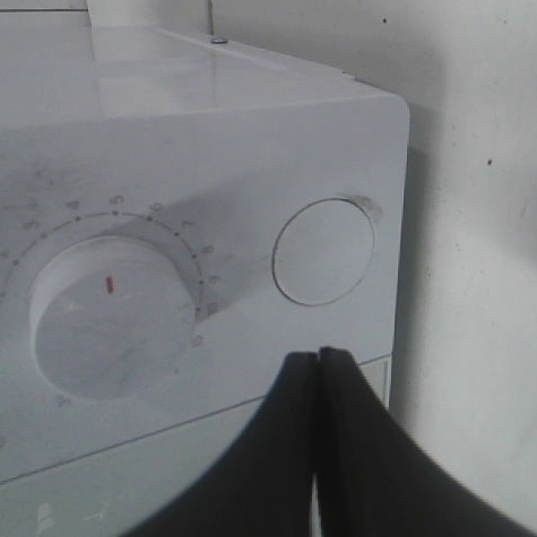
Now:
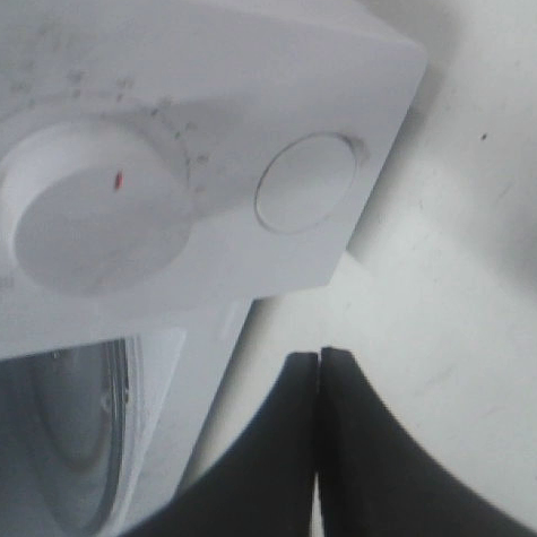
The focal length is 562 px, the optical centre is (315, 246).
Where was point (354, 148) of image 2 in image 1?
[362, 207]
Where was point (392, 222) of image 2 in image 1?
[440, 271]
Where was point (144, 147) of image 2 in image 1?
[137, 248]
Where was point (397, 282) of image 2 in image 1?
[460, 331]
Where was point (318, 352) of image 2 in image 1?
[414, 425]
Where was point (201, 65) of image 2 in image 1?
[180, 169]
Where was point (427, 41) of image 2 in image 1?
[420, 94]
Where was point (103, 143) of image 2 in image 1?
[99, 252]
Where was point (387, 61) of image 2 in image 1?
[364, 121]
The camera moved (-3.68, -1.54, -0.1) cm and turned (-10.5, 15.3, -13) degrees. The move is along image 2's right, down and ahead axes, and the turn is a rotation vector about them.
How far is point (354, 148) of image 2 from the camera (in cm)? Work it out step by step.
In image 1: (362, 207)
Lens distortion: small
Corrected for the turn = (362, 207) rotated by (10.5, -15.3, 13) degrees = (231, 95)
Shift in x = 231 − 354 = -123 px
Pixels from centre = 231 − 315 = -84 px
Depth = (focal length × move right − pixels from centre × move ahead) ÷ shift = (562 × (-3.68) − (-84) × (-0.1)) ÷ (-123) = (-2068.16 − 8.4) ÷ (-123) = -2076.56 ÷ (-123) = 16.9 cm
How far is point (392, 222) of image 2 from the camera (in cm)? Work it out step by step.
In image 1: (440, 271)
Lens distortion: small
Corrected for the turn = (440, 271) rotated by (10.5, -15.3, 13) degrees = (292, 179)
Shift in x = 292 − 392 = -100 px
Pixels from centre = 292 − 315 = -23 px
Depth = (focal length × move right − pixels from centre × move ahead) ÷ shift = (562 × (-3.68) − (-23) × (-0.1)) ÷ (-100) = (-2068.16 − 2.3) ÷ (-100) = -2070.46 ÷ (-100) = 20.7 cm
